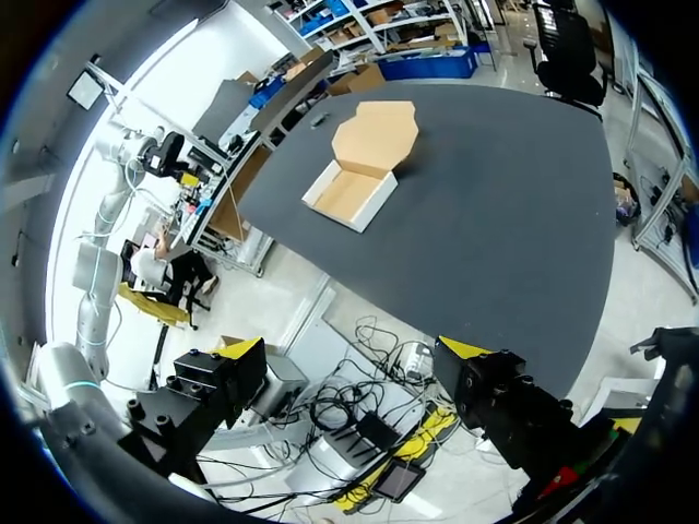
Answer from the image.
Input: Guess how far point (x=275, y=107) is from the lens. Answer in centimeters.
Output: about 170.3 centimeters
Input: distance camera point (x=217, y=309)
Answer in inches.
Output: about 82.2 inches
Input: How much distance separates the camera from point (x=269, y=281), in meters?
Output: about 1.773 meters
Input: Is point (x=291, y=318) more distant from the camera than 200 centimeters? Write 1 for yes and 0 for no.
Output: 0
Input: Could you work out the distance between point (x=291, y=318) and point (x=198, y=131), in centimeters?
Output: about 280.4 centimeters
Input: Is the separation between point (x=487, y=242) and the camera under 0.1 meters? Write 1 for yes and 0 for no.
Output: 0
